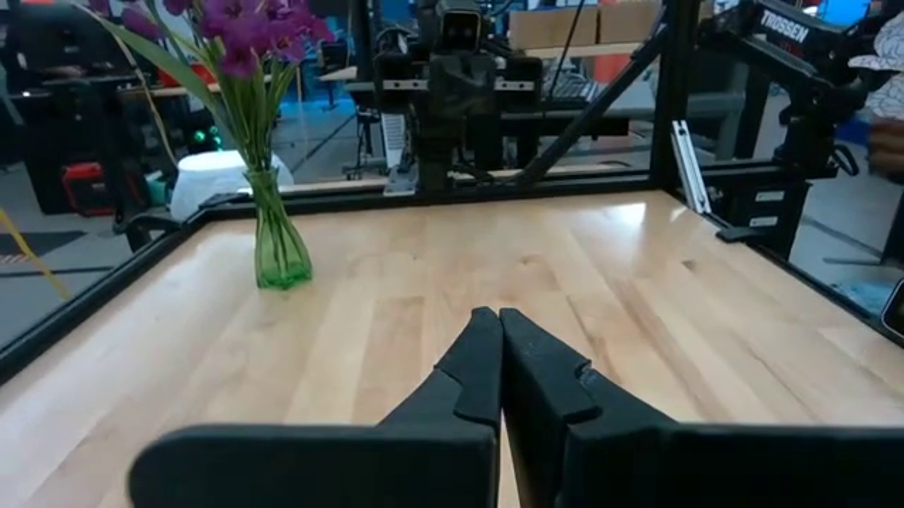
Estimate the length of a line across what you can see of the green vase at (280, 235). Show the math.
Actual size ~ 12.7 cm
Edges: (274, 171), (285, 288)
Apparent size = sqrt((285 - 274)**2 + (288 - 171)**2) = 118 px
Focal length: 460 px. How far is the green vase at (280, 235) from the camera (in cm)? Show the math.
Depth = focal length * actual size / apparent size = 460 * 12.7 / 118 = 49.5 cm
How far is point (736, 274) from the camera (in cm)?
47.6
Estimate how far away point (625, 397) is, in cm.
6.5
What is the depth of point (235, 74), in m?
0.345
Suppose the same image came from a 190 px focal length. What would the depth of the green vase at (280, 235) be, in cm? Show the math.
Depth = focal length * actual size / apparent size = 190 * 12.7 / 118 = 20.4 cm
